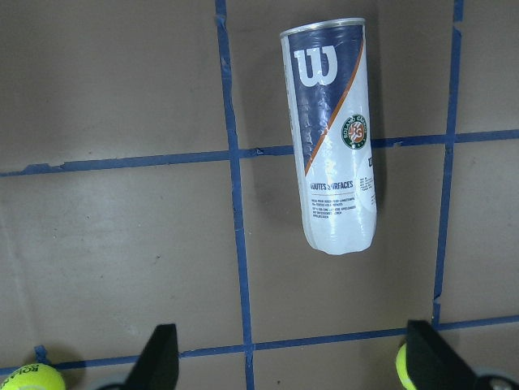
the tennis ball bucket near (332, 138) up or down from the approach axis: up
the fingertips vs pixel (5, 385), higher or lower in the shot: higher
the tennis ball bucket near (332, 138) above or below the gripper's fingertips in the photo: above
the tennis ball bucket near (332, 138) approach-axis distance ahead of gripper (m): 0.18
